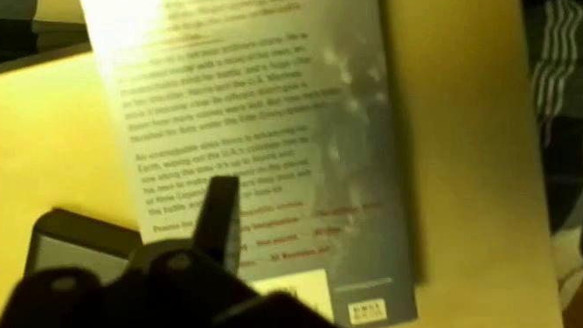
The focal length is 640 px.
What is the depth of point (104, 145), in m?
0.274
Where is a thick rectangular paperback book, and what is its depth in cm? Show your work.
Position in the image: (233, 10)
Edge pixels: (125, 153), (391, 113)
Apparent size = sqrt((391 - 125)^2 + (153 - 113)^2) = 269 px
Physical size: about 10.2 cm
Distance from the camera = focal length * physical size / apparent size = 640 * 10.2 / 269 = 24.3 cm
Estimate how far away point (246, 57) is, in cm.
23.4
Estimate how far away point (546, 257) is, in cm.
29.7
